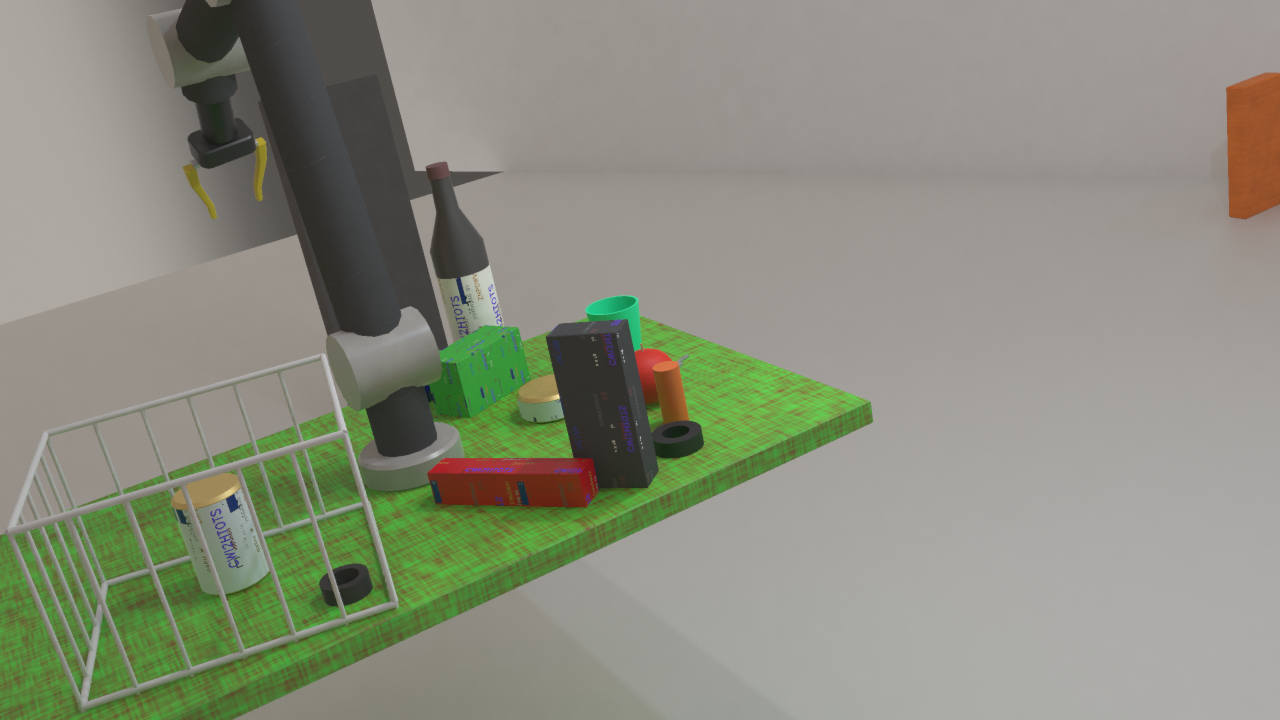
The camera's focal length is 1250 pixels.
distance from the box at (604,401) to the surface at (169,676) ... 0.5 metres
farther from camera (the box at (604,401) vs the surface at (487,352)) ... The surface at (487,352)
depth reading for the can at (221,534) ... 1.3 metres
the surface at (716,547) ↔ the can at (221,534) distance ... 1.3 metres
